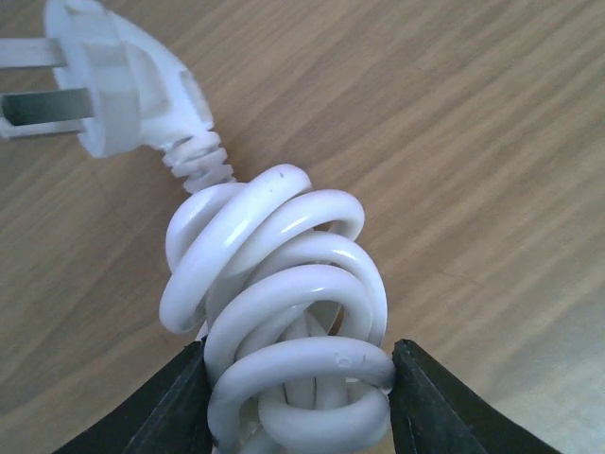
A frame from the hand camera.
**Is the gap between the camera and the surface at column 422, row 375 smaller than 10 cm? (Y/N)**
Y

